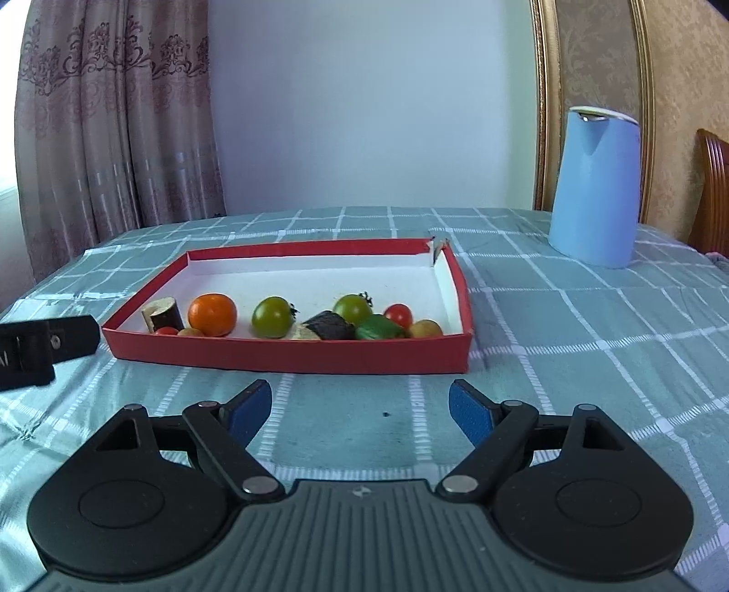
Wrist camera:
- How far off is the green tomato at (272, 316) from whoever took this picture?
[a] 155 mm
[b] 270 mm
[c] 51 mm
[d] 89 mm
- b
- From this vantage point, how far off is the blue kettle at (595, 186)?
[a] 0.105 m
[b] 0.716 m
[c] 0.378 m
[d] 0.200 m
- c
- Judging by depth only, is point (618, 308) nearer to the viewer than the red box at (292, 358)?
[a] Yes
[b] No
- b
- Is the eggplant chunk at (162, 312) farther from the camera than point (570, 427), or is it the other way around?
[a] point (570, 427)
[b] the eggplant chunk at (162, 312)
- b
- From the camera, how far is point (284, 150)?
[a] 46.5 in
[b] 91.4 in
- a
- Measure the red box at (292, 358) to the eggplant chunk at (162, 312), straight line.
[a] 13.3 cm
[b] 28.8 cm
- a
